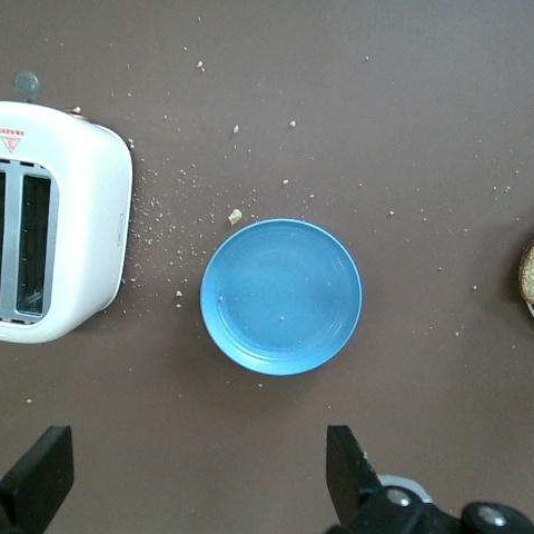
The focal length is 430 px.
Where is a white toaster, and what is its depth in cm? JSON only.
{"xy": [37, 223], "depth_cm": 41.0}
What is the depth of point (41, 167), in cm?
37.7
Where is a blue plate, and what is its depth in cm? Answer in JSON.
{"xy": [280, 295], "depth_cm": 54.7}
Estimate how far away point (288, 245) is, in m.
0.531
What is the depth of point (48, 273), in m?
0.392
